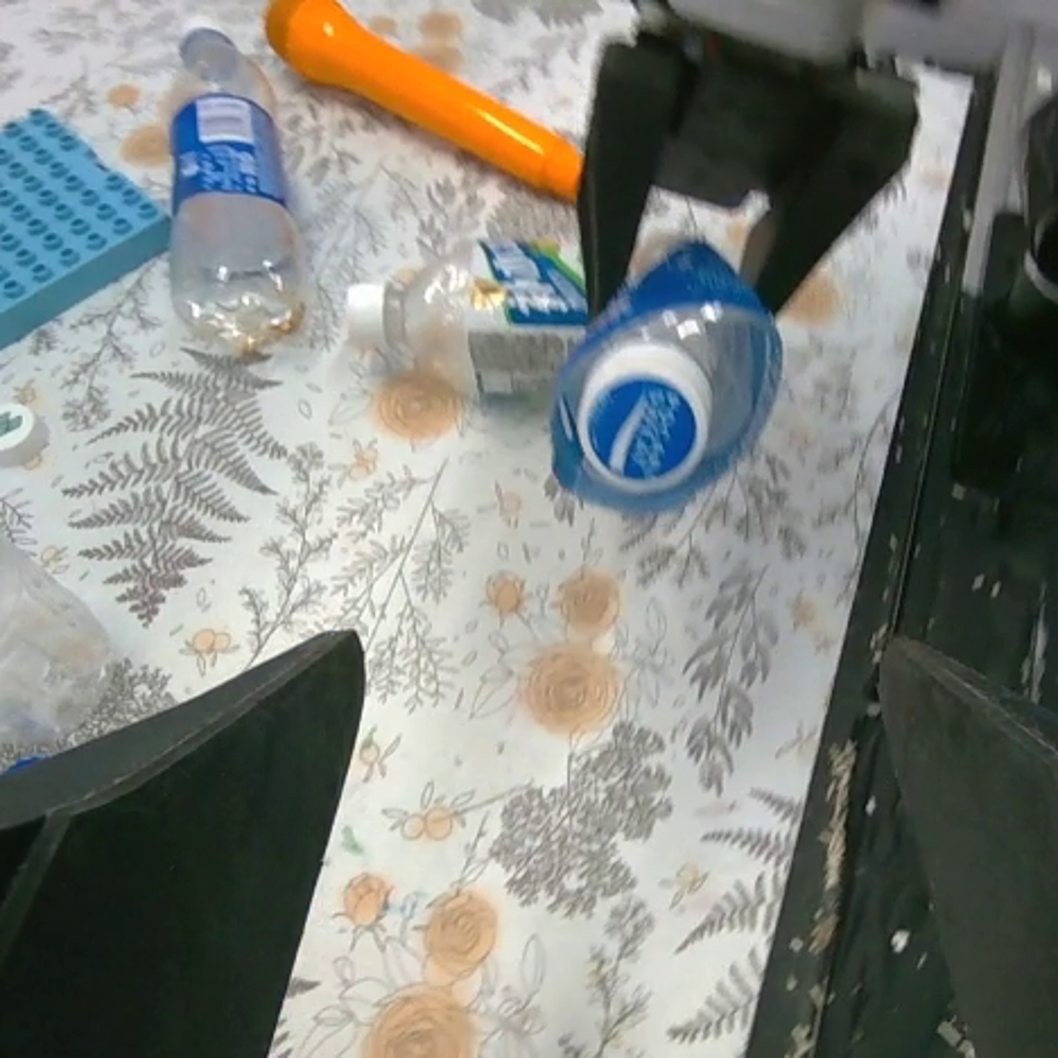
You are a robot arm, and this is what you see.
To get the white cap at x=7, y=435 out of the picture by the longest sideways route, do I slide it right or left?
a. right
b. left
a
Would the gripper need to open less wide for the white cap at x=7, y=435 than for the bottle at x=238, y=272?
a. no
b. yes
b
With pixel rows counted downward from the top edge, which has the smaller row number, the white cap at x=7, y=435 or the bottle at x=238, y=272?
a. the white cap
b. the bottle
b
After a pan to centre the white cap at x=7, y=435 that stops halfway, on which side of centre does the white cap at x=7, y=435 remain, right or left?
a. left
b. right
a
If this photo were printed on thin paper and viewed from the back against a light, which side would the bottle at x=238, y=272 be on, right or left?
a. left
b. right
b
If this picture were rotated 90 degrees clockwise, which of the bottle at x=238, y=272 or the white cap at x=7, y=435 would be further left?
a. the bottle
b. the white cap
b
